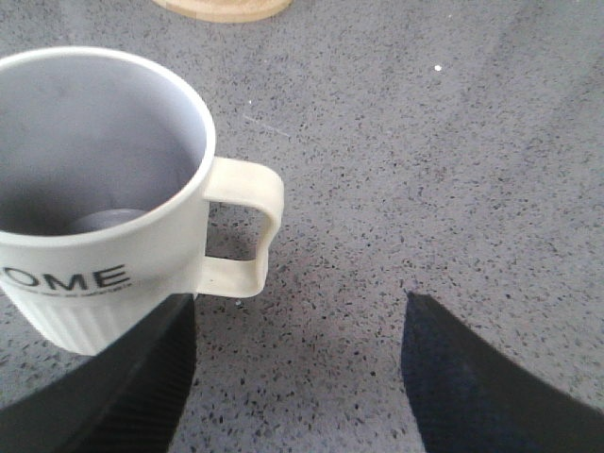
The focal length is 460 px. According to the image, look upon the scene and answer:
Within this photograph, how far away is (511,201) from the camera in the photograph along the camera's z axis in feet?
0.953

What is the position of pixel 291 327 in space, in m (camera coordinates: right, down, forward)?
(-0.004, 0.053, 0.218)

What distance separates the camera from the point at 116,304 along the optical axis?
0.155 meters

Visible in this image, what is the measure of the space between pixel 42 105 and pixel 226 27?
20.3cm

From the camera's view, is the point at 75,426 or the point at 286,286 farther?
the point at 286,286

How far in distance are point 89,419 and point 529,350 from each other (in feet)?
0.739

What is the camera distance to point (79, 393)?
0.071 metres

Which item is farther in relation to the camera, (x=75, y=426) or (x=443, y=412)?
(x=443, y=412)

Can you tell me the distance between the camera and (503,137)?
32.6cm

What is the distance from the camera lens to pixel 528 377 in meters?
0.077

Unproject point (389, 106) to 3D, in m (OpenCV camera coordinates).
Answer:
(0.063, -0.076, 0.324)

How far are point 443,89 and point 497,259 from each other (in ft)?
0.472

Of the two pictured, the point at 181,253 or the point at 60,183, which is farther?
the point at 60,183

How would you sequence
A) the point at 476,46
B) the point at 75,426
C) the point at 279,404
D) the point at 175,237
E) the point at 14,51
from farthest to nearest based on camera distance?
the point at 476,46 → the point at 14,51 → the point at 279,404 → the point at 175,237 → the point at 75,426

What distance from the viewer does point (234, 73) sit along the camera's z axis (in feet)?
1.039

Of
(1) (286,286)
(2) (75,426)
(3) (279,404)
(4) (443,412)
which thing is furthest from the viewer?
(1) (286,286)

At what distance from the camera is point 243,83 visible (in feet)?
1.025

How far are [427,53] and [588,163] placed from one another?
0.467ft

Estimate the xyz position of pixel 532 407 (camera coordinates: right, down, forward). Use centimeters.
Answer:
(3.4, 2.8, 6.8)

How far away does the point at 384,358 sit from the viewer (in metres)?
0.217

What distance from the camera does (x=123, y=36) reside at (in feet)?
1.044

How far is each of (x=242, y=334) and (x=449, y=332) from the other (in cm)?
13.6

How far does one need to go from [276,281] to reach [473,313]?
102mm
